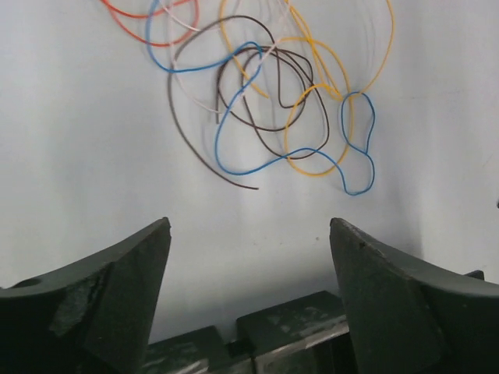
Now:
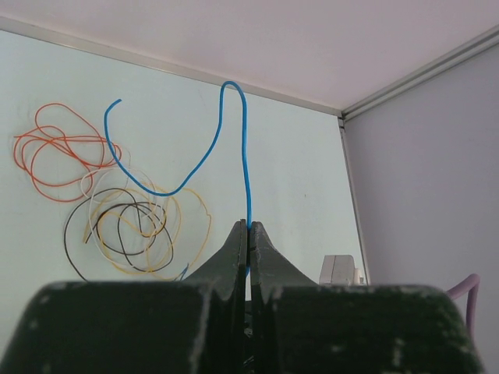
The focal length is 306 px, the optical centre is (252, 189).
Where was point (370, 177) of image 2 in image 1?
out of view
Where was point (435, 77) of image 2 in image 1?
out of view
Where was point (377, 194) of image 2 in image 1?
out of view
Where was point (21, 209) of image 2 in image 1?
[97, 56]
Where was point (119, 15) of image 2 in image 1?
out of view
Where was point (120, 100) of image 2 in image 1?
out of view
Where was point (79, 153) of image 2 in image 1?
out of view
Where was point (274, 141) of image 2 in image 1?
out of view
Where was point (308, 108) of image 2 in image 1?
out of view
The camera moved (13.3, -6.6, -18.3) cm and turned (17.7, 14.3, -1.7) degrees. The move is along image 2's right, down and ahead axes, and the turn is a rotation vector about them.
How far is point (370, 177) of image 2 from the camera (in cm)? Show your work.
In image 1: out of view, so can't triangulate
Estimated depth ≈ 86.6 cm
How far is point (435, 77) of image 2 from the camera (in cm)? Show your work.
In image 1: out of view, so can't triangulate
Estimated depth ≈ 73.2 cm
